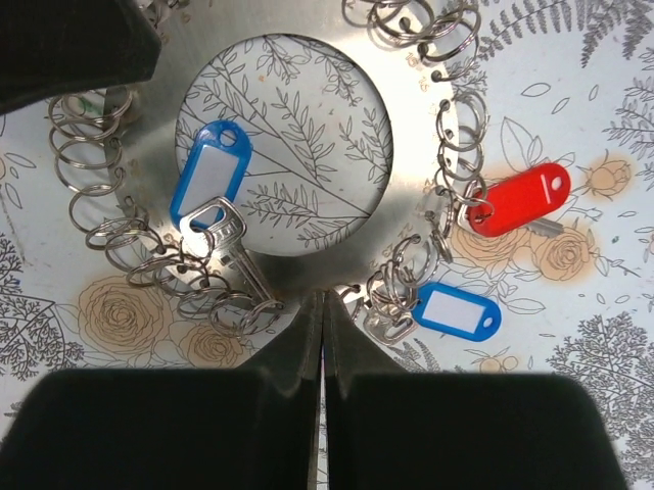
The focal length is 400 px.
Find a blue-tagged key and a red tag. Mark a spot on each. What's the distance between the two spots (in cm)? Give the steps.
Blue-tagged key: pixel (209, 184), depth ~ 16.4 cm
Red tag: pixel (516, 199), depth ~ 17.5 cm
Offset across the image ~ 13.1 cm
Depth offset = 17.5 - 16.4 = 1.1 cm
Straight-line distance = sqrt(offset across the image**2 + depth offset**2) = sqrt(13.1**2 + 1.1**2) = 13.1 cm
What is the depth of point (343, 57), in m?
0.15
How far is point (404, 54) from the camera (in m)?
0.16
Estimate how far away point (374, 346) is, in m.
0.09
